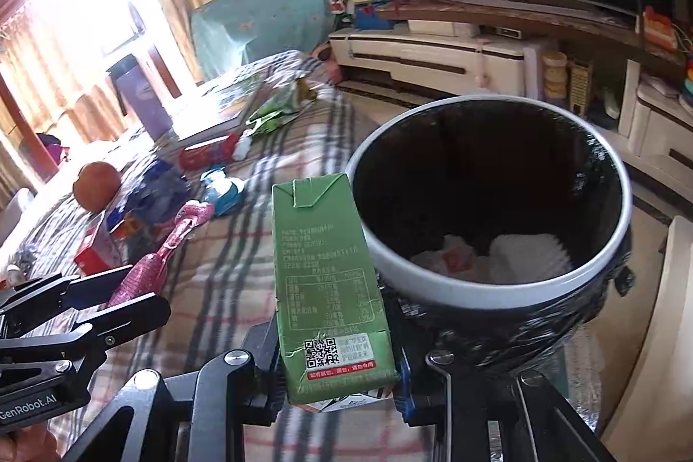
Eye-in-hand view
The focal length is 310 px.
On the image's horizontal axis, does the green rectangular milk carton at [329, 277] fall left or right of the black liner? -> Left
Does the green rectangular milk carton at [329, 277] span less than 0.01 m in width? Return a boolean. -> False
